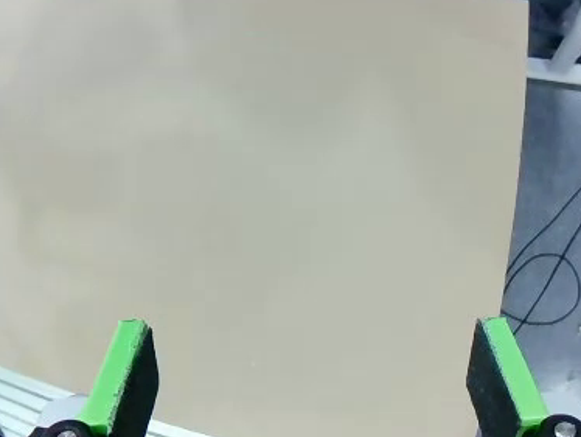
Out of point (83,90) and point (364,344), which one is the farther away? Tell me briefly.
I think point (83,90).
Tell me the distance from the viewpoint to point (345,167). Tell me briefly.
Somewhere near 66.6 cm.
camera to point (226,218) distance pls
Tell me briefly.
Estimated at 69.2 cm.
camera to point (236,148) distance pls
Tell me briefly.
About 69.7 cm from the camera.
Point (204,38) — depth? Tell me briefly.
Close to 72.4 cm.
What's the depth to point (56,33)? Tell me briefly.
Looks like 78.1 cm.
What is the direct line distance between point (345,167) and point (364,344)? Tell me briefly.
Around 20.9 cm.
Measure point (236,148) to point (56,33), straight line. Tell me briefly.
Just about 36.0 cm.
